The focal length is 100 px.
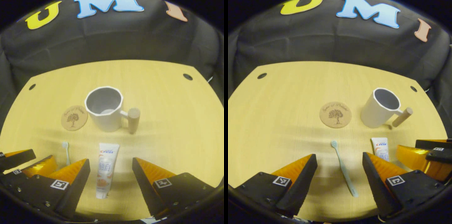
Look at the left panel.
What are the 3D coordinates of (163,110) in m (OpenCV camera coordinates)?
(0.147, -0.005, 0.255)

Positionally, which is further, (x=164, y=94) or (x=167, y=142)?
(x=164, y=94)

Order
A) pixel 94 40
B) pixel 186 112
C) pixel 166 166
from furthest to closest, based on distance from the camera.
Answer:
pixel 94 40
pixel 186 112
pixel 166 166

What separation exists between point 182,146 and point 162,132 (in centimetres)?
7.1

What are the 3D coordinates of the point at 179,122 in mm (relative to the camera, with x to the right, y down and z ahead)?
(186, 31, 227)

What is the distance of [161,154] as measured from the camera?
7.39 inches

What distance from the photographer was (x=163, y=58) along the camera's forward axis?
0.535 metres

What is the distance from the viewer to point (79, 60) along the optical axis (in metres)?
0.580

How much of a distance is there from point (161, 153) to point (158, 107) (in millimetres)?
145

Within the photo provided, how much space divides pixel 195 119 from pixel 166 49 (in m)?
0.570

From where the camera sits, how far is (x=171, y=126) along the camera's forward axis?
0.224 m

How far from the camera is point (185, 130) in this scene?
0.689 feet

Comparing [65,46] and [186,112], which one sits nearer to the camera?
[186,112]

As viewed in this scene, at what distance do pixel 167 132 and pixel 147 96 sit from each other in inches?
5.39

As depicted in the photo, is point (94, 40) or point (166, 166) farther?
point (94, 40)

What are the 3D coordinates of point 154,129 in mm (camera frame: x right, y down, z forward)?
(103, 47, 226)

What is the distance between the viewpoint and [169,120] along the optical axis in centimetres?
23.4

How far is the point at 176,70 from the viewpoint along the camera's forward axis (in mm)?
378

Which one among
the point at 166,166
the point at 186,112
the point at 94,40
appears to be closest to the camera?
the point at 166,166

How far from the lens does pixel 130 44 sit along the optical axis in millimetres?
478

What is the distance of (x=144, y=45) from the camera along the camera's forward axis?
1.548ft

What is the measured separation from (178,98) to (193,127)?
12.1cm

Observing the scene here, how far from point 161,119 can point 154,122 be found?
0.074 ft
